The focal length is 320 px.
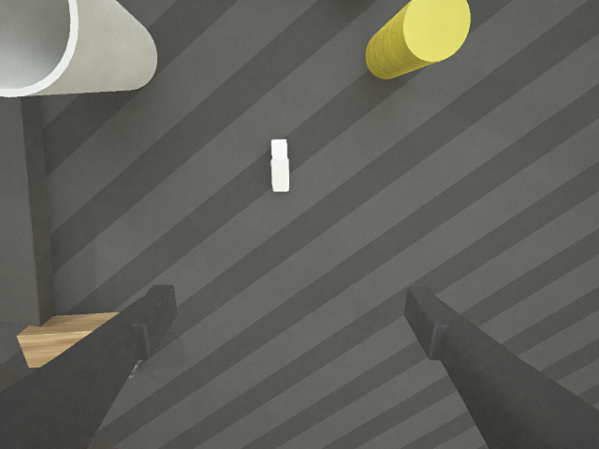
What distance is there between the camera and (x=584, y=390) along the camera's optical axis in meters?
0.35

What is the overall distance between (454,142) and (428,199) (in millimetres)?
50

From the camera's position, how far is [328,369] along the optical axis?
33.0cm

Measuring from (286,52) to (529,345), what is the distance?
36.2 centimetres

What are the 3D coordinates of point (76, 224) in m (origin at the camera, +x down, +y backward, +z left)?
(0.000, -0.272, 0.189)

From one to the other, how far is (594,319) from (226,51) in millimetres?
422

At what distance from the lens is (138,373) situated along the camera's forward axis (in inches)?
12.72

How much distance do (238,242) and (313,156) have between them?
0.10 metres

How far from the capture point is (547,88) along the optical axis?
250mm

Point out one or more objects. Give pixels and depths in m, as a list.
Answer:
- block [57,336]: 0.273 m
- cylinder [418,36]: 0.162 m
- cup [88,56]: 0.145 m
- plug [280,166]: 0.251 m

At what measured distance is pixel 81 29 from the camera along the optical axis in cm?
13.4

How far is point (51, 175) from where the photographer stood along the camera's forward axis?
0.26 m

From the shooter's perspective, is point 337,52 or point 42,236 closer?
point 337,52

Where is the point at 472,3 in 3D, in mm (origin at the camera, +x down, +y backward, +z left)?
(-158, -230, -124)

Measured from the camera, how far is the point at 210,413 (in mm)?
343

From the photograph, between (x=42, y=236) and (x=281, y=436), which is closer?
(x=42, y=236)

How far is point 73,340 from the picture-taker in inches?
10.83

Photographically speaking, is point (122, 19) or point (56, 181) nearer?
point (122, 19)
